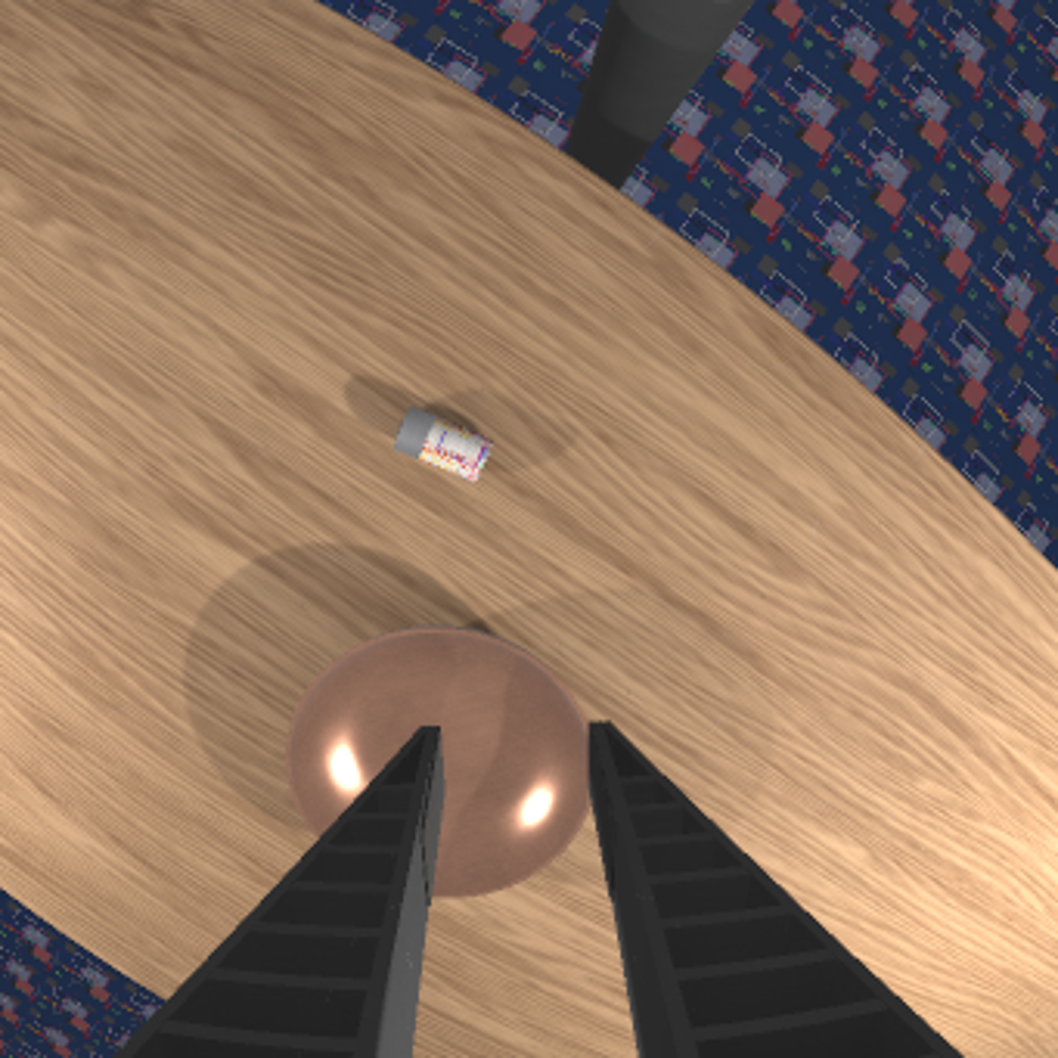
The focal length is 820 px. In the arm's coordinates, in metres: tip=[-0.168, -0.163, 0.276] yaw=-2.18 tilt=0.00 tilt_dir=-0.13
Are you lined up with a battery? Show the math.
Battery: at (442, 445)
Spot straight below the gripper: (508, 502)
Error right in the picture ≈ -0.035 m
Error up in the picture ≈ 0.038 m
Picture right, in the arm's axes = (cos(yaw), sin(yaw)) = (cos(-2.18), sin(-2.18)) = (-0.572, -0.820)
Picture up, in the arm's axes = (-sin(yaw), cos(yaw)) = (0.820, -0.572)
Move = error right × picture right + error up × picture up = -0.035 × (-0.572, -0.820) + 0.038 × (0.820, -0.572) = (0.051, 0.007) m
Goal = tip + move = (-0.168, -0.163) + (0.051, 0.007) = (-0.117, -0.156) m
Length of the move = √(0.051² + 0.007²) = 0.051 m
Lined up (within 0.02 m)? 0.051 ≥ 0.02, so no
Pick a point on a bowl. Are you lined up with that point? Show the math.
Bowl: at (485, 736)
Spot straight below the gripper: (508, 502)
Error right in the picture ≈ -0.019 m
Error up in the picture ≈ -0.147 m
Picture right, in the arm's axes = (cos(yaw), sin(yaw)) = (cos(-2.18), sin(-2.18)) = (-0.572, -0.820)
Picture up, in the arm's axes = (-sin(yaw), cos(yaw)) = (0.820, -0.572)
Move = error right × picture right + error up × picture up = -0.019 × (-0.572, -0.820) + (-0.147) × (0.820, -0.572) = (-0.110, 0.100) m
Goal = tip + move = (-0.168, -0.163) + (-0.110, 0.100) = (-0.278, -0.063) m
Length of the move = √((-0.110)² + 0.100²) = 0.149 m
Lined up (within 0.02 m)? 0.149 ≥ 0.02, so no
